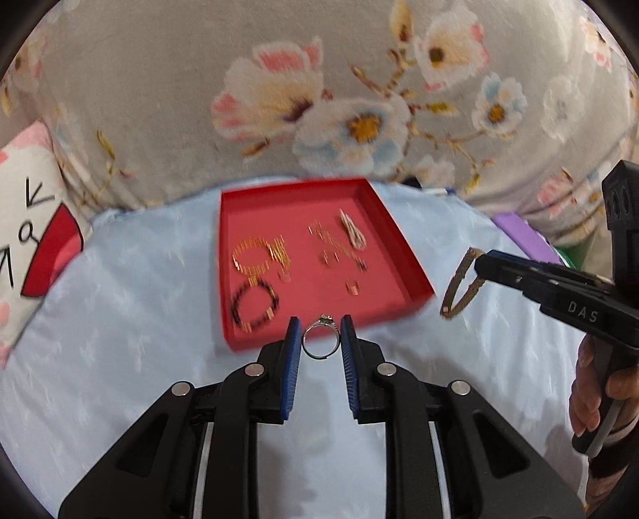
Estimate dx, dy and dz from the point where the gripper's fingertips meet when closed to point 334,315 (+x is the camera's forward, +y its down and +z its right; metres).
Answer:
(0.167, 0.035, 0.019)

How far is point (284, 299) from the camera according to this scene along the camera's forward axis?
0.996 ft

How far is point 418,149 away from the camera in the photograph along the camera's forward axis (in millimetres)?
454

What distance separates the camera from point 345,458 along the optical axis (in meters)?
0.179

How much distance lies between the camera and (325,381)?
0.241 metres

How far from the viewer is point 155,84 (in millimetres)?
239

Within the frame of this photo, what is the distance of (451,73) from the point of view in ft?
0.978

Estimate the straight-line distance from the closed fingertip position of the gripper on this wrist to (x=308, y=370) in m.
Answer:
0.146

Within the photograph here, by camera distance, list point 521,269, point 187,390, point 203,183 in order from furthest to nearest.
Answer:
point 203,183, point 521,269, point 187,390

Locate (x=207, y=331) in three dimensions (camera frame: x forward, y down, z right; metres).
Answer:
(0.264, 0.087, -0.134)

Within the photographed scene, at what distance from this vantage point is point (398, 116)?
0.380 metres

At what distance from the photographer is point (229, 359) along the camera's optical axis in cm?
24.5

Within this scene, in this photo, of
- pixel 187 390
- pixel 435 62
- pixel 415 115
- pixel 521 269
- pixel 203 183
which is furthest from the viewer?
pixel 203 183

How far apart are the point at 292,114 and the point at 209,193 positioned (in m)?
0.222

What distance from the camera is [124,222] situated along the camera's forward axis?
362 mm

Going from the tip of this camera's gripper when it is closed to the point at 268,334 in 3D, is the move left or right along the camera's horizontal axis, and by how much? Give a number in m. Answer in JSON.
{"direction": "left", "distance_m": 0.049}

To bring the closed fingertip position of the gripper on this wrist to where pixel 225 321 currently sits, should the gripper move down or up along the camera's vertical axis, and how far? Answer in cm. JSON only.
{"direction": "down", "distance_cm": 2.9}

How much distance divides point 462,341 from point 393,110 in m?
0.395

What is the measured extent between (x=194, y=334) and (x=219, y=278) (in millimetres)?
79

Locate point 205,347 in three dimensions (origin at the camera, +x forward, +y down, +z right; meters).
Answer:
(0.249, 0.102, -0.131)

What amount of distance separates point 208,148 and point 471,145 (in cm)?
54.7

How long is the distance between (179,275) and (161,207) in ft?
0.661

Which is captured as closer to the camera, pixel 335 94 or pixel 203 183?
pixel 335 94

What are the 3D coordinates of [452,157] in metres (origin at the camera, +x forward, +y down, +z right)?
(0.466, -0.232, 0.302)

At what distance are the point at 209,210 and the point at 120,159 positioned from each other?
215 mm

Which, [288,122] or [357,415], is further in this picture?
[288,122]
